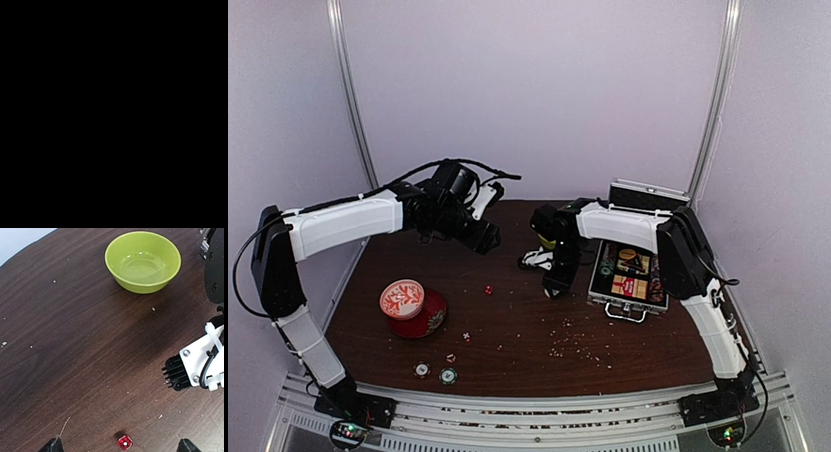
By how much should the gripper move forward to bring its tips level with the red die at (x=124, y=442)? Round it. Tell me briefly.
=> 11 centimetres in the pointing direction.
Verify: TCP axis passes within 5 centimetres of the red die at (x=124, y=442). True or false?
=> false
